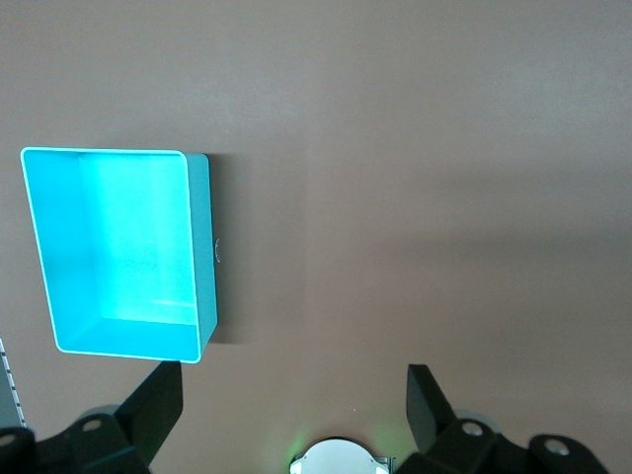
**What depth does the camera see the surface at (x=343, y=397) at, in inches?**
Looks like 27.4 in.

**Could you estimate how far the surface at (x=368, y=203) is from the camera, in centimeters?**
59.9 cm.

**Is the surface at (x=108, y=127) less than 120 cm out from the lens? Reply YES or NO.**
YES

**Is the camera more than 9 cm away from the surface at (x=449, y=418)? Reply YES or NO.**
YES

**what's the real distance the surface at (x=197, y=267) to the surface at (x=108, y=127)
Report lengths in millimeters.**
Around 269 mm, point to point.

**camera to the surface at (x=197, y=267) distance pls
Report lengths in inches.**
That's 22.8 in.

